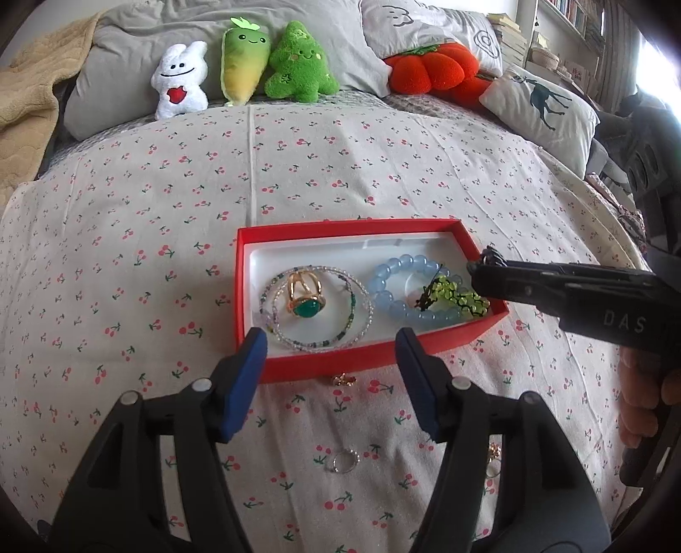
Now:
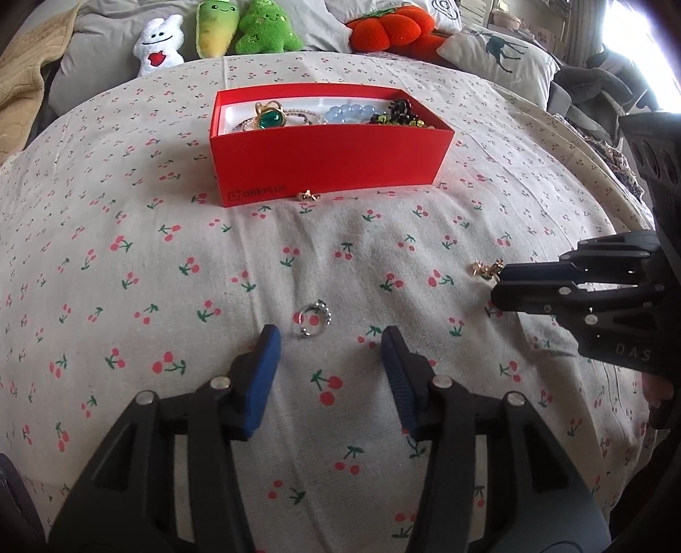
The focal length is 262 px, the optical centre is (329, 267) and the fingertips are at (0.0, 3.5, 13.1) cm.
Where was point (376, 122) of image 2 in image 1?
[429, 298]
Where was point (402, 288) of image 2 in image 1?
[416, 486]
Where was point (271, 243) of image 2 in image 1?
[305, 442]
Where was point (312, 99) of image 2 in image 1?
[356, 240]
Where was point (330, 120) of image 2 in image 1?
[377, 296]
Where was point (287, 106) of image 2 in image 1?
[326, 253]
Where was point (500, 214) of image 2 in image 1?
[526, 380]
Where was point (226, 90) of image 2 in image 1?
[249, 226]
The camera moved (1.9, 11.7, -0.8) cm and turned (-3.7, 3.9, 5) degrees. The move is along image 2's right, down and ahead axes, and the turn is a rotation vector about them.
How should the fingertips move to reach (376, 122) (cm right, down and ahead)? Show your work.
In image 1: (429, 298)
Lens distortion: too large to triangulate
Depth ≈ 17.3 cm
Right of the camera ≈ 3.6 cm
Down from the camera ≈ -10.9 cm
Offset = (right, down, depth) − fingertips = (3.6, -10.9, 17.3) − (0.0, 3.5, 13.1) = (3.6, -14.4, 4.2) cm
Would closing now pinch that exact spot? no
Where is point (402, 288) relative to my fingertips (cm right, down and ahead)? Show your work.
In image 1: (416, 486)
Lens distortion: too large to triangulate
Depth ≈ 14.0 cm
Right of the camera = (x − centre x) × depth / focal length = (402 − 329) × 14.0 / 262 = 3.9 cm
Down from the camera = (y − centre y) × depth / focal length = (288 − 267) × 14.0 / 262 = 1.1 cm
Offset = (right, down, depth) − fingertips = (3.9, 1.1, 14.0) − (0.0, 3.5, 13.1) = (3.9, -2.4, 0.9) cm
Would closing now pinch that exact spot? no
